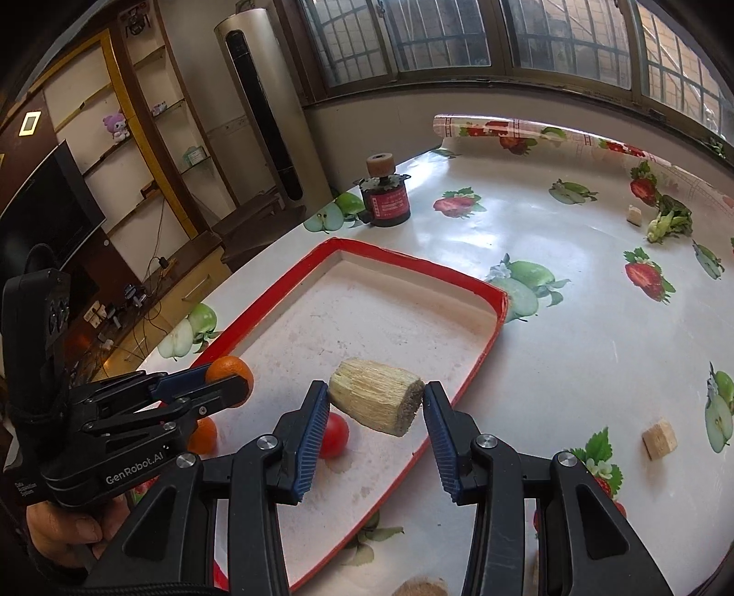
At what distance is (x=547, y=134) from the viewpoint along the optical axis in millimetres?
318

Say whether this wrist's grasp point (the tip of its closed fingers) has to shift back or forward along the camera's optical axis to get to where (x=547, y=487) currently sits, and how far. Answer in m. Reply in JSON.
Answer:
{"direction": "back", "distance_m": 0.071}

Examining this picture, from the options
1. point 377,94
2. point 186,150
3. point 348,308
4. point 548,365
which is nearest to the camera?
point 548,365

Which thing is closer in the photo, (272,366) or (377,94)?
(272,366)

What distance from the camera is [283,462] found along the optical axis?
70 mm

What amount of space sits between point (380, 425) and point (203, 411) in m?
0.102

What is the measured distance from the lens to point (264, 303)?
10.71 inches

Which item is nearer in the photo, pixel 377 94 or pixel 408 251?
pixel 408 251

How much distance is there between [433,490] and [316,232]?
1.081 feet

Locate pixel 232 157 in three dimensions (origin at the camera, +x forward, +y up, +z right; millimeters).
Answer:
(1630, 1149, -1032)

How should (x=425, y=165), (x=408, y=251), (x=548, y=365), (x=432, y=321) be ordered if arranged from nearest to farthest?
(x=548, y=365) → (x=432, y=321) → (x=408, y=251) → (x=425, y=165)

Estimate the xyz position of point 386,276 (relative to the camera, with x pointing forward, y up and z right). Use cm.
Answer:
(28.6, 4.0, 1.3)

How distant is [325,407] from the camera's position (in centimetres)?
11.2

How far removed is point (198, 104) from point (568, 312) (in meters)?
2.246

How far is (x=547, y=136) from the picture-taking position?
0.320 meters

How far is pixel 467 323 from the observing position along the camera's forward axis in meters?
0.226

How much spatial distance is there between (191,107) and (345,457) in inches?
80.18

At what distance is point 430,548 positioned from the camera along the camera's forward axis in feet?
0.410

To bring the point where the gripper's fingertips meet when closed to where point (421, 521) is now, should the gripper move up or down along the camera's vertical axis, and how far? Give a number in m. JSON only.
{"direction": "down", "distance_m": 0.090}

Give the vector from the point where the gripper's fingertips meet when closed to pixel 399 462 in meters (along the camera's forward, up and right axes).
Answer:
(0.038, -0.060, 0.015)

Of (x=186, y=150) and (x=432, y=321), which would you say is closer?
(x=432, y=321)

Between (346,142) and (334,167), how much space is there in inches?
12.31

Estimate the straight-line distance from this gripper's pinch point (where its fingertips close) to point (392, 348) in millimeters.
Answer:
99

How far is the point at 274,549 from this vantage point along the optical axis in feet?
0.134

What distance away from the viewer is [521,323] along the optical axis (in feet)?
0.703

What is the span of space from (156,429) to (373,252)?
0.241 m

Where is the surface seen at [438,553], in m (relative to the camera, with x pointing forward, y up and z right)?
(0.122, -0.143, 0.039)
